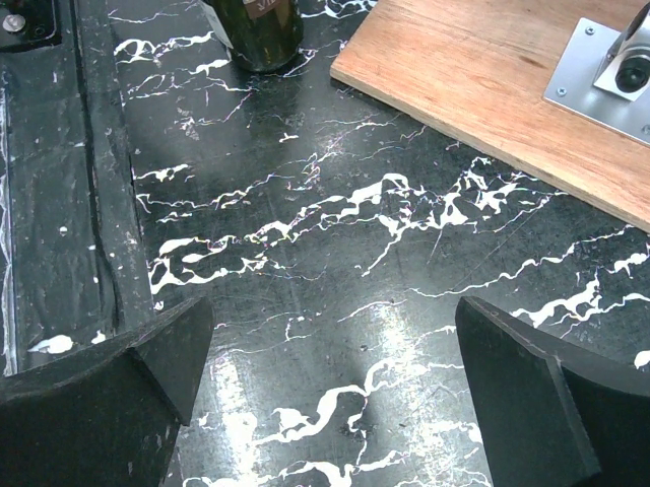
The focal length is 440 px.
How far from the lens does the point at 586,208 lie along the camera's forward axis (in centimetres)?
34.6

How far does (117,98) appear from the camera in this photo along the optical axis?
0.40m

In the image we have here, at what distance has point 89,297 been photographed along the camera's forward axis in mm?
339

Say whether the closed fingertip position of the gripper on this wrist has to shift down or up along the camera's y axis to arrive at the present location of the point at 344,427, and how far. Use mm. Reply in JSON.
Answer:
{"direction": "down", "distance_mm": 106}

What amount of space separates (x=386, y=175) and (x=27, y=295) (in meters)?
0.29

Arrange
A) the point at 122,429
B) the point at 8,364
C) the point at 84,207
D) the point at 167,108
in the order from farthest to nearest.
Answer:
the point at 167,108, the point at 84,207, the point at 8,364, the point at 122,429

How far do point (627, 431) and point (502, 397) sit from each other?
4.8cm

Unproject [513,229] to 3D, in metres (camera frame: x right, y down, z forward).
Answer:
(0.149, -0.011, 0.342)

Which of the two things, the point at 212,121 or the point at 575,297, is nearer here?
the point at 575,297

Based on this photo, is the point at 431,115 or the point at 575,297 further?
the point at 431,115

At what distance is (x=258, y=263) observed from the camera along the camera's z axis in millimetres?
340

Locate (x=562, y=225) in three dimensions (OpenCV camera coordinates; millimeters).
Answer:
(189, -14, 342)

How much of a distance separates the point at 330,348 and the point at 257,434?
3.02 inches

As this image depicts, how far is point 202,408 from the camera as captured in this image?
30.8 cm

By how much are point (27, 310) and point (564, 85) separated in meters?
0.47

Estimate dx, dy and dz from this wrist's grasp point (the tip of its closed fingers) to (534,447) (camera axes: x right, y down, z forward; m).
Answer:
(0.040, 0.022, -0.060)

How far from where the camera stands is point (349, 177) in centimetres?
36.1

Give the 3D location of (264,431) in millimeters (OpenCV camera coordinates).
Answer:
(-41, 129, 302)

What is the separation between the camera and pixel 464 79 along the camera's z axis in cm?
37.3

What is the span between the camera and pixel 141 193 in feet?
1.19

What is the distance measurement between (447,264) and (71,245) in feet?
0.97

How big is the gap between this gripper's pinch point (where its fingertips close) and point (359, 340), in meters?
0.18

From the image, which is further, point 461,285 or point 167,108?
point 167,108

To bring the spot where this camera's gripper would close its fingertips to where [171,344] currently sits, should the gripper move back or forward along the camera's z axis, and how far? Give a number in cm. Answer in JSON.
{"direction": "back", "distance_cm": 3.5}

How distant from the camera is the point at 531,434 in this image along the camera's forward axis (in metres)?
0.09

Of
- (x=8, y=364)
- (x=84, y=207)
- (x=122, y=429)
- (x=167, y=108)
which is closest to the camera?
(x=122, y=429)
